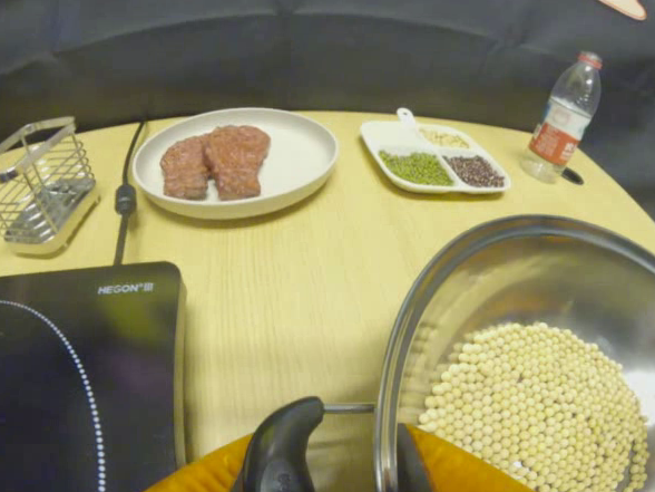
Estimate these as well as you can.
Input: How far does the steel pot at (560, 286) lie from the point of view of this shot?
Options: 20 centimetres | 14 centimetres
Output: 20 centimetres
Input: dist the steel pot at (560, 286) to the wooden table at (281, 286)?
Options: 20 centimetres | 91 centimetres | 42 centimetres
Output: 20 centimetres
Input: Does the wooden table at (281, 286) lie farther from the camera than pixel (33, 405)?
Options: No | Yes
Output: Yes
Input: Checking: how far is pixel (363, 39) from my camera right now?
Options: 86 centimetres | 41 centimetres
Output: 41 centimetres
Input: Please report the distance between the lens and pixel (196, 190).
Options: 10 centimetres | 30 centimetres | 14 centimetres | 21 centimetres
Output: 30 centimetres
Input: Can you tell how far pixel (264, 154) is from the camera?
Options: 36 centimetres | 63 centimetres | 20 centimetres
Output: 36 centimetres
